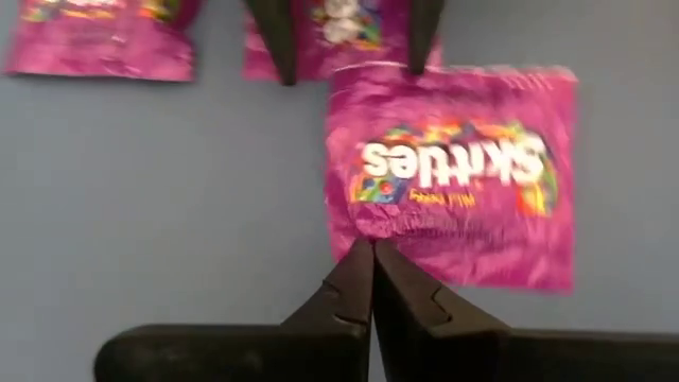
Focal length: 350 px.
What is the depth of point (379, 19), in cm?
12.7
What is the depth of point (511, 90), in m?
0.120
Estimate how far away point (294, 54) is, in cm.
11.4
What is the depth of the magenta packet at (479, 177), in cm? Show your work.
True size: about 8.2 cm
Opposite edges: (326, 172), (571, 180)
Size in the image = sqrt((571 - 326)^2 + (180 - 172)^2) = 245 px
Depth = focal length * true size / size in the image = 350 * 8.2 / 245 = 11.7 cm
